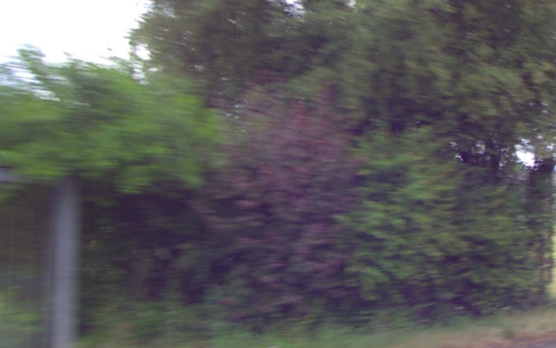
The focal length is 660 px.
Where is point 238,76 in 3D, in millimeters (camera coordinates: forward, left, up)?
(9513, 532, 1320)

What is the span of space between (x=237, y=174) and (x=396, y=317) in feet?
8.04

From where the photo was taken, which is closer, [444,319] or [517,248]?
[444,319]

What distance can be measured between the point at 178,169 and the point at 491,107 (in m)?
3.79

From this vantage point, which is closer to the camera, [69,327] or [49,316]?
[49,316]

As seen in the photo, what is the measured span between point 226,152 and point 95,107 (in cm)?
123

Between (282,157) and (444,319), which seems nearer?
(282,157)

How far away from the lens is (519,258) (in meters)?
9.24

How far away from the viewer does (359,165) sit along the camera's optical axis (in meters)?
7.41

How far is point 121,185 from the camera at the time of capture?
22.0 ft

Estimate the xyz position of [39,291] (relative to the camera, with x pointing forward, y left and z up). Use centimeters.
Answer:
(598, 207, -99)

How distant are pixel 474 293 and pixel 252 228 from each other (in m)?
3.55

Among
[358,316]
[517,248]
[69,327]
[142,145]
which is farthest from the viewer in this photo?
[517,248]

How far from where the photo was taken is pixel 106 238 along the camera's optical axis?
6921 mm

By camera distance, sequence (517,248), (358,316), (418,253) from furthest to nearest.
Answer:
1. (517,248)
2. (418,253)
3. (358,316)

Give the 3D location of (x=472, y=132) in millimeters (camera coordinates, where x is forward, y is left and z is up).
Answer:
(8168, -2465, 513)

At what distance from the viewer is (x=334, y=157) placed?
705cm

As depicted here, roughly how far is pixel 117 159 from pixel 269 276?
1743 millimetres

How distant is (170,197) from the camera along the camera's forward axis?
741cm

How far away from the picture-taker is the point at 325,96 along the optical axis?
7.63m

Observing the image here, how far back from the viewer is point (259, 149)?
689cm

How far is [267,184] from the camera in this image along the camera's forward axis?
6593 mm

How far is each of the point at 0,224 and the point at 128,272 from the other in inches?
57.7
